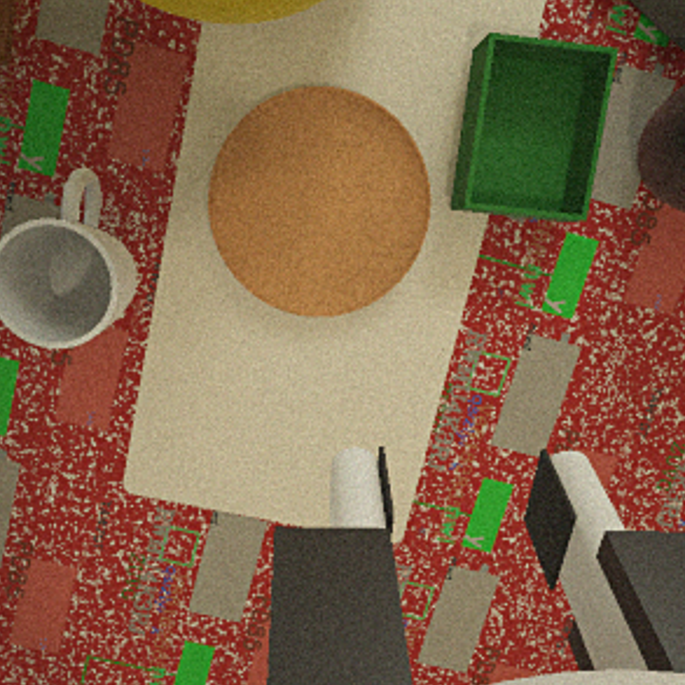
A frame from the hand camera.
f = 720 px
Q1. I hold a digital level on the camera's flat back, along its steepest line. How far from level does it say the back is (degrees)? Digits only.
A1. 10

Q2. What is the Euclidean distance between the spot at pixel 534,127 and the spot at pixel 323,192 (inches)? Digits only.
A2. 5.8

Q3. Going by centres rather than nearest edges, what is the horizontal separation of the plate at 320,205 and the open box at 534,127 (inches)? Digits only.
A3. 5.6

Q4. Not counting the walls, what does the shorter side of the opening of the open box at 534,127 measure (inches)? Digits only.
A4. 2.9

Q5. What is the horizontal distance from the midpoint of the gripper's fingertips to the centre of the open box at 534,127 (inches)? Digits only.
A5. 6.7

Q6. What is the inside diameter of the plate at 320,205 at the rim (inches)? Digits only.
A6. 5.7

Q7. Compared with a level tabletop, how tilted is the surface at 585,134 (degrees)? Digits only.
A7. 88

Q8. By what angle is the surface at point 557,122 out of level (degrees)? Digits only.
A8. 0

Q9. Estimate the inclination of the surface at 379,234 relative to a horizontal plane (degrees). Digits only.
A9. 0

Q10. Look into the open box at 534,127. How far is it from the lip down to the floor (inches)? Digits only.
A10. 1.4

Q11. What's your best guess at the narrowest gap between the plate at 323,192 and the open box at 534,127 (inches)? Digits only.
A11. 0.6

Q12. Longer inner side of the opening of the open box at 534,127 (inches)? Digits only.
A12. 3.8

